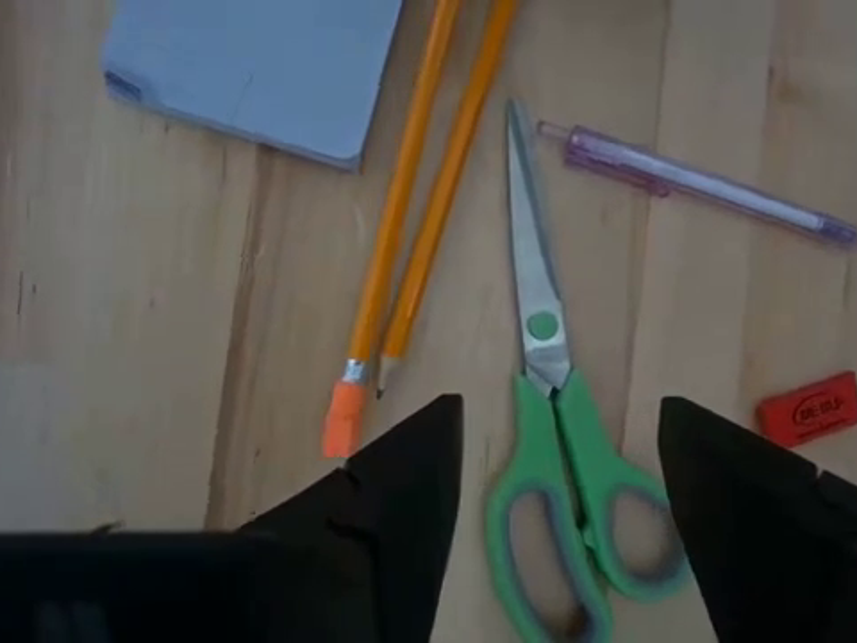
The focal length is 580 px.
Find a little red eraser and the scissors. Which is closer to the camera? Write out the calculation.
Little red eraser: pixel (811, 411), depth ≈ 23.3 cm
Scissors: pixel (561, 438), depth ≈ 20.9 cm
Comparison: 20.9 < 23.3
Closer to the camera: scissors
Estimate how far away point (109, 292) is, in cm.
17.5
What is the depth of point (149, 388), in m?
0.18
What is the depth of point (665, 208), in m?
0.22
